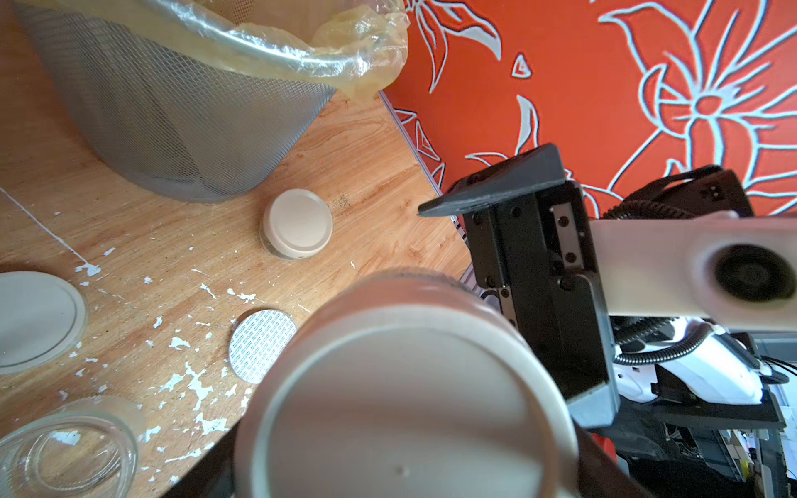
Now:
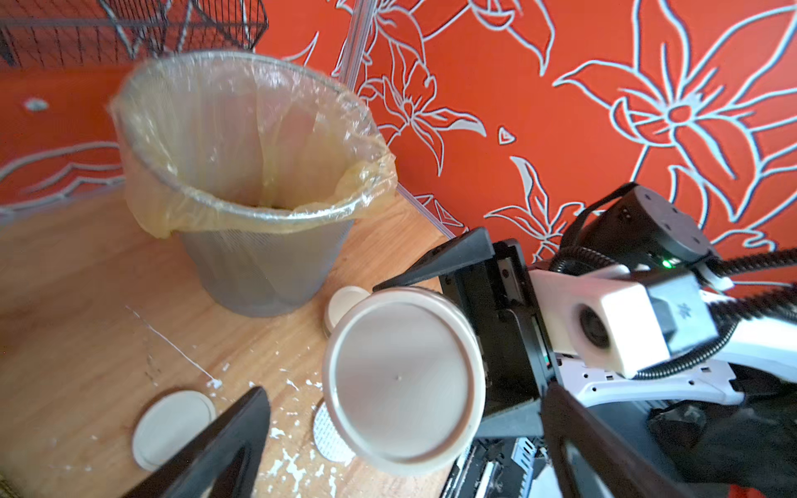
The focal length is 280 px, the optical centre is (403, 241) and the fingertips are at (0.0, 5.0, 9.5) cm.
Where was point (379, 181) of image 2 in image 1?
[384, 45]
